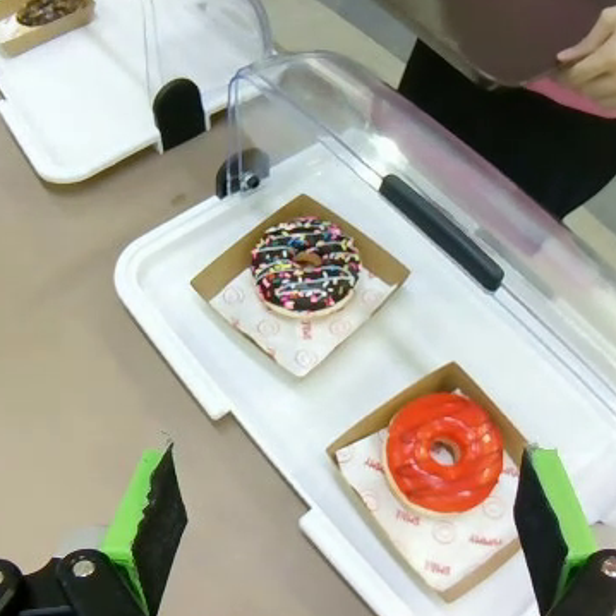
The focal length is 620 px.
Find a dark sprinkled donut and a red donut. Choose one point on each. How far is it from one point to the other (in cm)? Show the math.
Dark sprinkled donut: at (306, 261), depth ≈ 52.2 cm
Red donut: at (440, 419), depth ≈ 45.3 cm
Gap across the image ≈ 15.8 cm
Depth gap = 52.2 - 45.3 = 6.9 cm
Total distance = sqrt(gap across the image^2 + depth gap^2) = sqrt(15.8^2 + 6.9^2) = 17.2 cm
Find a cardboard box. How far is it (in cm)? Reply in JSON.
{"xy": [16, 38], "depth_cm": 68.2}
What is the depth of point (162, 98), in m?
0.581
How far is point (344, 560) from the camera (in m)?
0.407
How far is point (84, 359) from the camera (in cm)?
49.7
